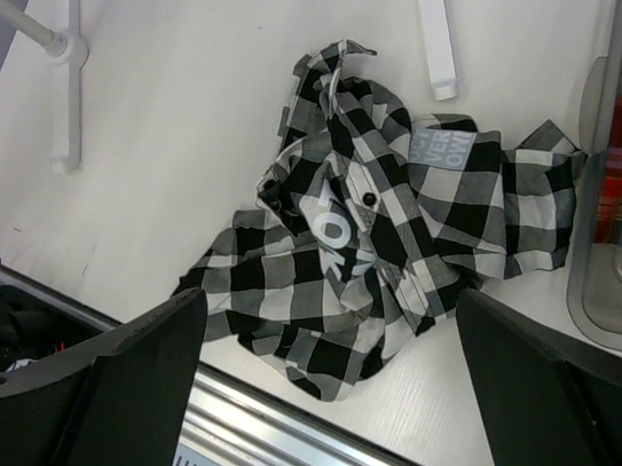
Q: Find the real distance, not the image one, between the surface at (362, 224) and the surface at (234, 401). (in millimetres) A rough figure will do.
A: It comes to 281 millimetres.
Q: Between the surface at (323, 314) and the surface at (103, 282), which is at greater depth?
A: The surface at (103, 282) lies farther out.
Q: Is the gap between the camera and the surface at (138, 411) smaller than 200 millimetres? (yes/no)
A: Yes.
Q: Can you measure the surface at (103, 282) to the surface at (323, 314) in millimetres? A rough figure will do.
A: It's about 326 millimetres.
Q: Distance from camera: which is greater, the surface at (234, 401) or the surface at (10, 224)?
A: I'd go with the surface at (10, 224).
